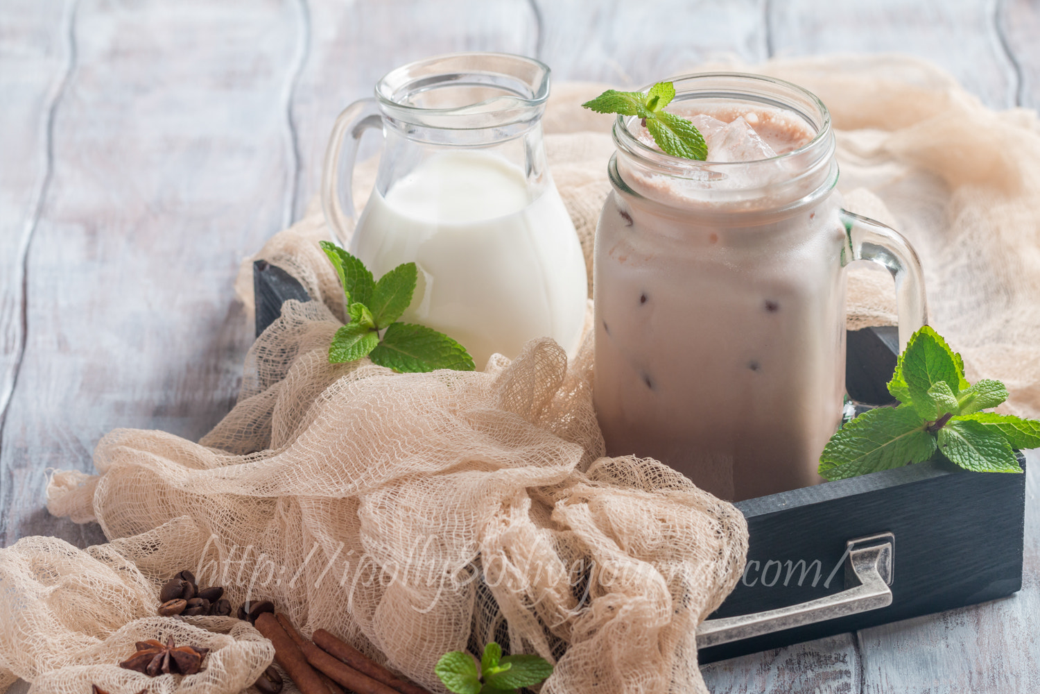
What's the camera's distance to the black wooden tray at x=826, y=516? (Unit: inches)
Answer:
20.0 in.
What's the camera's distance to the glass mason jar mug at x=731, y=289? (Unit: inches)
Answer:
19.7 in.
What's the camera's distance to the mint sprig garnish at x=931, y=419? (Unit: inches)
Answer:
20.5 in.
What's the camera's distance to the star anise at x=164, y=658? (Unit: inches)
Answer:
19.9 in.
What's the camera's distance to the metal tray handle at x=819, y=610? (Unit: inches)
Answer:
19.9 in.
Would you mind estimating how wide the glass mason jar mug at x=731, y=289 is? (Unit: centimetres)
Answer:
10.2 cm.
